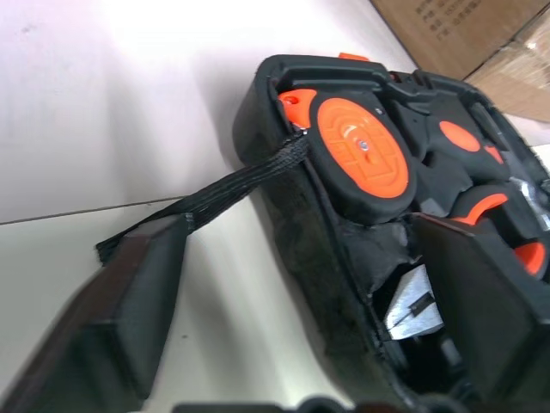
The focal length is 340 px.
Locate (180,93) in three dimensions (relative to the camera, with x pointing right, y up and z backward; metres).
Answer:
(-0.041, 0.051, -0.148)

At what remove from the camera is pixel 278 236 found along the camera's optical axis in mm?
128

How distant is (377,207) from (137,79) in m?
0.109

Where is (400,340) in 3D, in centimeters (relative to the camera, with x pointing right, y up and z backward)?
(4.3, -4.5, -11.5)

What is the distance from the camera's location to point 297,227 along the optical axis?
0.117m

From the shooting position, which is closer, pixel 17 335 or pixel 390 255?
pixel 17 335

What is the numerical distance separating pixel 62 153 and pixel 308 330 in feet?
0.340

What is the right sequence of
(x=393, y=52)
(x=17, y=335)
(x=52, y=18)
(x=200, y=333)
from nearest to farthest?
1. (x=17, y=335)
2. (x=200, y=333)
3. (x=52, y=18)
4. (x=393, y=52)

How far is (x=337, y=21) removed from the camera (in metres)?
0.273

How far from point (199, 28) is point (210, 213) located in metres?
0.124

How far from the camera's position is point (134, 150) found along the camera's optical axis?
12.4 centimetres

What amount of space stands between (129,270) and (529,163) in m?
0.271

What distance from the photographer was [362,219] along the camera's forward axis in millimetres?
120

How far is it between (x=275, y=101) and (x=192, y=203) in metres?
0.048

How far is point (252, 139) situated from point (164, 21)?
89 millimetres

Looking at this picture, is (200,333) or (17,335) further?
(200,333)

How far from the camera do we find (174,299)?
0.090 meters

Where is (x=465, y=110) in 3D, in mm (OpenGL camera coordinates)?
(127, 66, -224)

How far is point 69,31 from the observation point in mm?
135

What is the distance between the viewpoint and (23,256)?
91 millimetres

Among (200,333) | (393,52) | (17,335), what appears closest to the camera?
(17,335)

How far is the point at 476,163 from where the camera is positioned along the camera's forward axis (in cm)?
18.7

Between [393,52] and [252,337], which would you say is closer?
[252,337]
